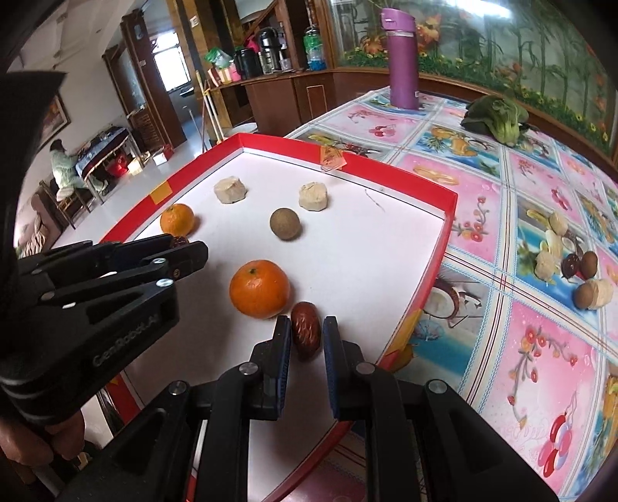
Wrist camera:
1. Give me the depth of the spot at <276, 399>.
6.8 centimetres.
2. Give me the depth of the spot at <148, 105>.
228.8 centimetres.
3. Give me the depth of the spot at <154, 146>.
294.9 centimetres.
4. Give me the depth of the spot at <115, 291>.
7.2 centimetres.
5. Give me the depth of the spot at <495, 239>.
15.5 centimetres.
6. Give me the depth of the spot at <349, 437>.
9.5 centimetres.
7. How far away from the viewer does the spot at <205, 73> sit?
133.0 centimetres.
